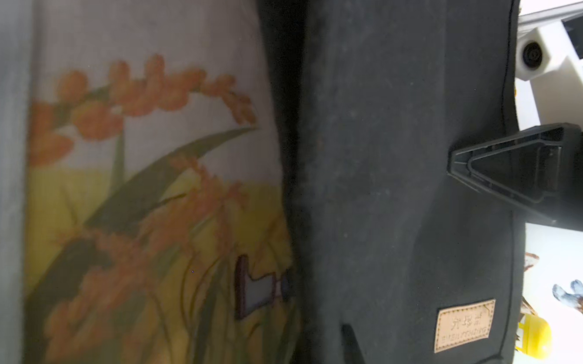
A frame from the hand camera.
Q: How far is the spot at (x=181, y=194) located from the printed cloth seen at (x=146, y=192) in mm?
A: The distance is about 13 millimeters.
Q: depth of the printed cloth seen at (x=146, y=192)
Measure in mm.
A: About 104 millimeters from the camera.
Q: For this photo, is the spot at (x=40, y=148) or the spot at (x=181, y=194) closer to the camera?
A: It looks like the spot at (x=40, y=148) is nearer.
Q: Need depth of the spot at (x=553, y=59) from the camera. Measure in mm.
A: About 171 millimeters from the camera.
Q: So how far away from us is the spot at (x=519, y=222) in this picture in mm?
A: About 188 millimeters.
